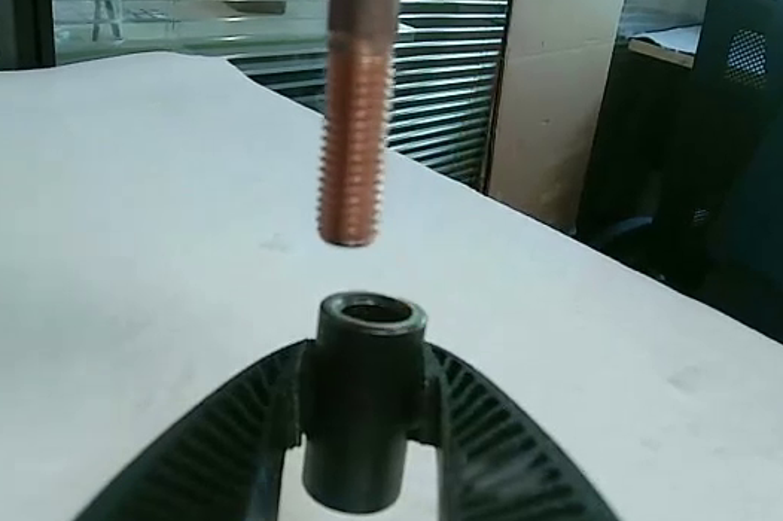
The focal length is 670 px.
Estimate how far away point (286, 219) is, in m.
0.47
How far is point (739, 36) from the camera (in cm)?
57.0
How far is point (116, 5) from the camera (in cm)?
85.5
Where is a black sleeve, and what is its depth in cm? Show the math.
Location: (365, 390)
Edge pixels: (352, 512), (372, 293)
Apparent size = √((372 - 352)² + (512 - 293)²) = 220 px
Physical size ≈ 4.3 cm
Depth = focal length × physical size / apparent size = 670 × 4.3 / 220 = 13.1 cm
